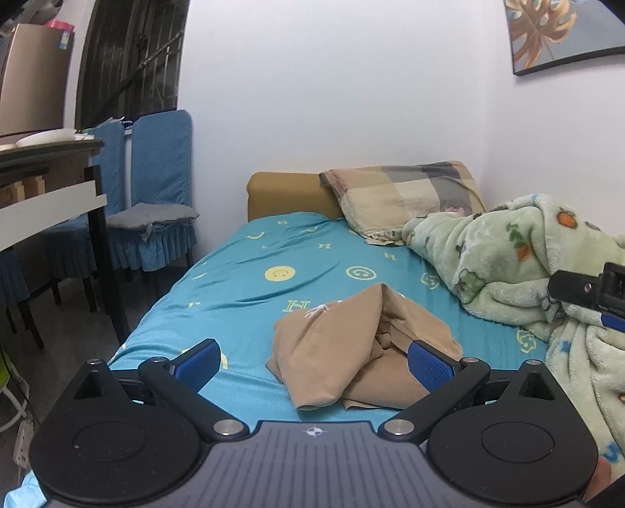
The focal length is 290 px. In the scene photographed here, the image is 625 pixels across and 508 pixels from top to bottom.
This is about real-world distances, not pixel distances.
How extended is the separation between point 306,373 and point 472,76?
60.68 inches

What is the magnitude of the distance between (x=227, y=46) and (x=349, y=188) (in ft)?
3.196

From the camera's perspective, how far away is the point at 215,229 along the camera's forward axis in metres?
1.408

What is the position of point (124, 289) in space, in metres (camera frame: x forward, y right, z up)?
(1.368, -1.065, -0.104)

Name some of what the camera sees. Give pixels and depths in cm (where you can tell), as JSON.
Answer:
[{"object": "tan garment", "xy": [344, 344], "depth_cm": 33.0}, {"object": "table", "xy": [51, 176]}, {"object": "teal bed sheet", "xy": [242, 274], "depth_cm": 65.0}, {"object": "plaid pillow", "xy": [406, 199], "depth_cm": 103.5}, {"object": "green fleece blanket", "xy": [527, 266], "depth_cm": 47.9}]

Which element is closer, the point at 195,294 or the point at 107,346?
the point at 195,294

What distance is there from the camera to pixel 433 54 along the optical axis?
3.384 ft

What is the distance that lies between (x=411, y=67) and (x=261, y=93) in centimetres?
72.3

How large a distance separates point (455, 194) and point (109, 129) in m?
1.788

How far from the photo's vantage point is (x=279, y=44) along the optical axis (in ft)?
3.475

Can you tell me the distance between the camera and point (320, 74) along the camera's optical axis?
1.116 metres

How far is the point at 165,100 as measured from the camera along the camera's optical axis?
4.090 feet

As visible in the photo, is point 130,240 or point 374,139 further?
point 374,139

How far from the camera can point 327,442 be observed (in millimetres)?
54

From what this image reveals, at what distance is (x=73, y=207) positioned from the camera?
55.5 cm

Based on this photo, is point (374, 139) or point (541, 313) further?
point (374, 139)

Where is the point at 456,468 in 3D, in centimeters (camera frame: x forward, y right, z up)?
(4.2, 2.8, -3.9)

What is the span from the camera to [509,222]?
0.504 m
